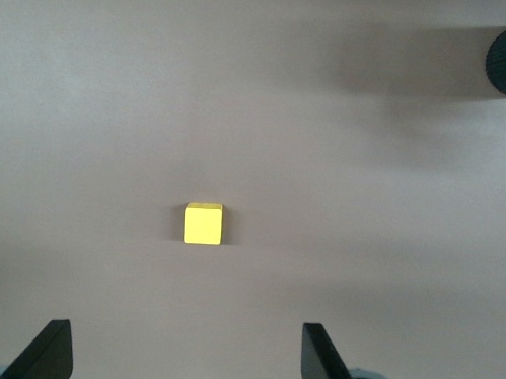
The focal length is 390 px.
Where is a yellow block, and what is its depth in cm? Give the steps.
Location: (204, 216)
Edges: (185, 222), (222, 224)
Size in the image = √((222 - 185)² + (224 - 222)²) = 37 px
Real size ≈ 4.9 cm
Depth = focal length · real size / size in the image = 390 · 4.9 / 37 = 51.6 cm
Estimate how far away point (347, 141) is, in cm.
55.4
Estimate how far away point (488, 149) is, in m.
0.55
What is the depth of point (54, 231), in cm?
59.0
